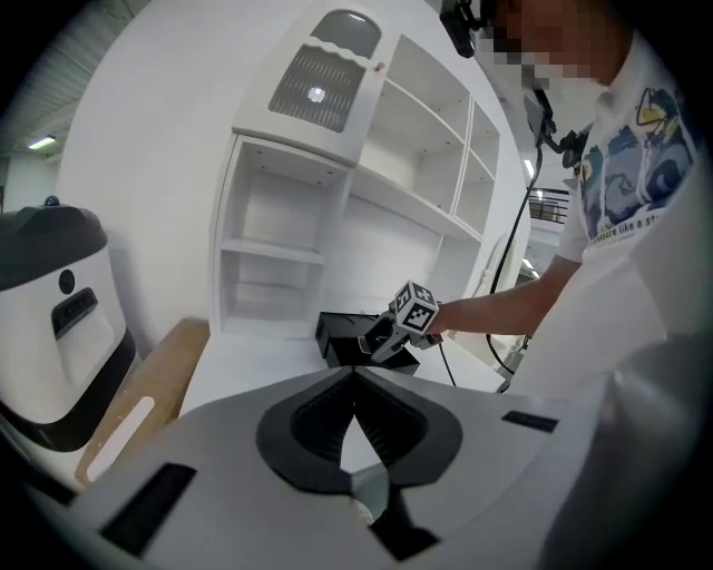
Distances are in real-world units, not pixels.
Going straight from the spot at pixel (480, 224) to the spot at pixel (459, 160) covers 32.6cm.
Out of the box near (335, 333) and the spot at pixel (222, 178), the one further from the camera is the box near (335, 333).
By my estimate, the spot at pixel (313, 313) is 47.6cm from the camera.
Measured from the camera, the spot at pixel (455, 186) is 52.0cm away.
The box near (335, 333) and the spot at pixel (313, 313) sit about 8.7cm from each other.
